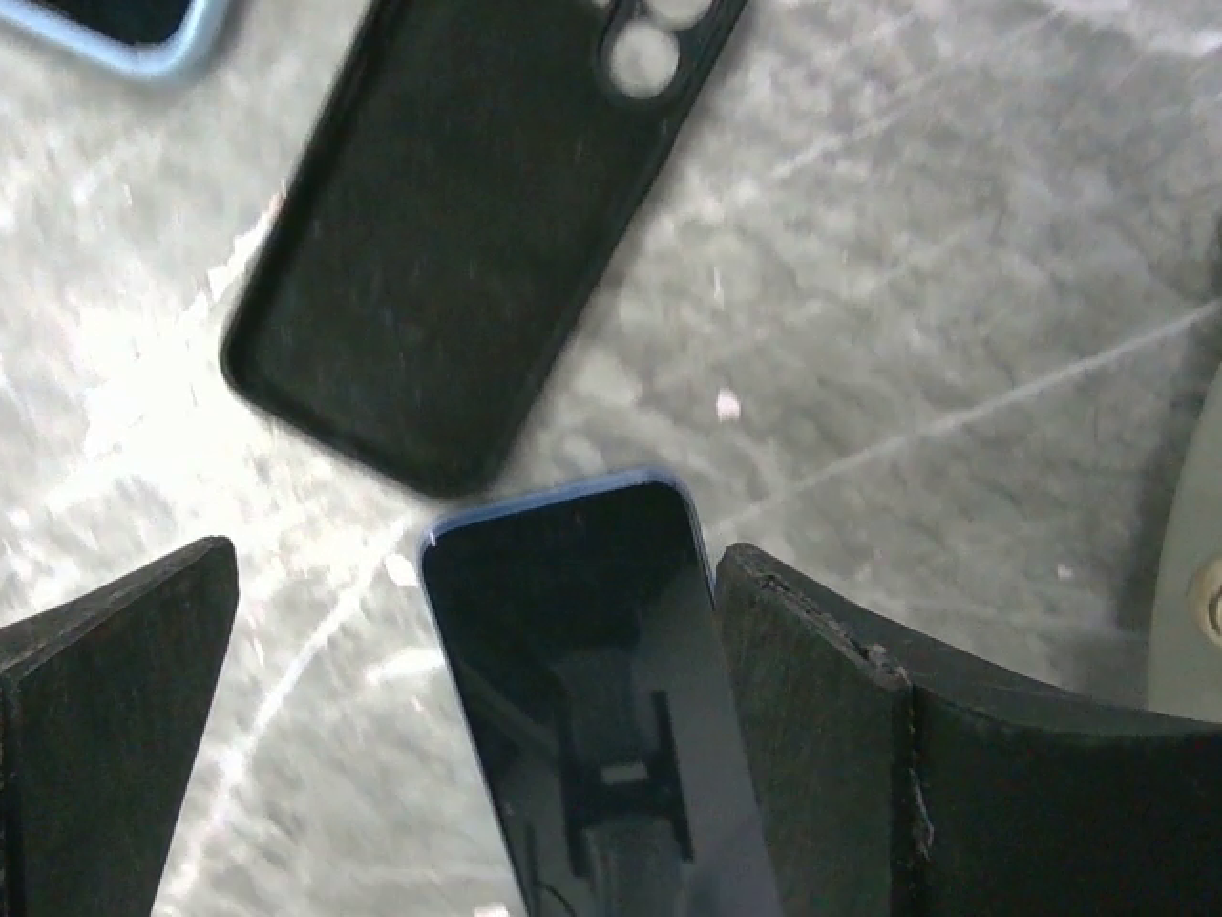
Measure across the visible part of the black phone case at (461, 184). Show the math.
Physical span: about 7.8 cm
Edge pixels: (323, 113), (608, 260)
Apparent span = sqrt((608 - 323)^2 + (260 - 113)^2) = 321 px
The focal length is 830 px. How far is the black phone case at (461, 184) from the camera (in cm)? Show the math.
Distance from the camera = focal length * physical span / apparent span = 830 * 7.8 / 321 = 20.2 cm
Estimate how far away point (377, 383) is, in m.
0.211
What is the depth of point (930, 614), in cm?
21.6
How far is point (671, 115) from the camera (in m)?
0.196
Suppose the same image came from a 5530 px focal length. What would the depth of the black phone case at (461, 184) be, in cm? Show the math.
Distance from the camera = focal length * physical span / apparent span = 5530 * 7.8 / 321 = 134.4 cm
